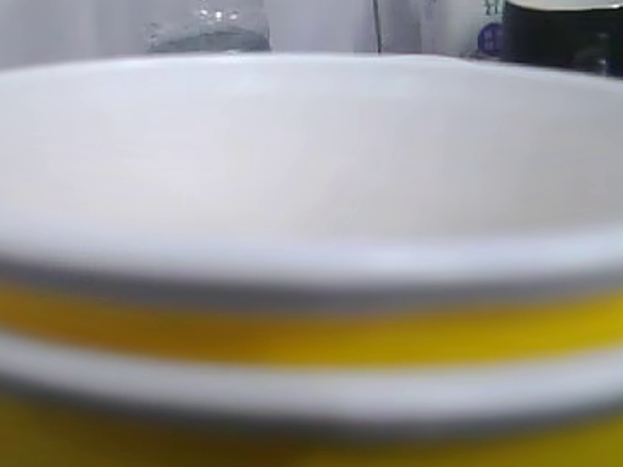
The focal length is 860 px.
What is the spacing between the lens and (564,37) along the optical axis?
14.93 inches

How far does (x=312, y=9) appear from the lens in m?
0.520

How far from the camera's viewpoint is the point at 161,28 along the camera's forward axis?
37.4 centimetres

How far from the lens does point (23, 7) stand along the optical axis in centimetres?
40.5

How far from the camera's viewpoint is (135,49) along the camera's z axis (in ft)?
1.483

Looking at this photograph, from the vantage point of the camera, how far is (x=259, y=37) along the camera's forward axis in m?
0.378

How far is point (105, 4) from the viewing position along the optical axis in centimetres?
43.3

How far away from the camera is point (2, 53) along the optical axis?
1.326 ft
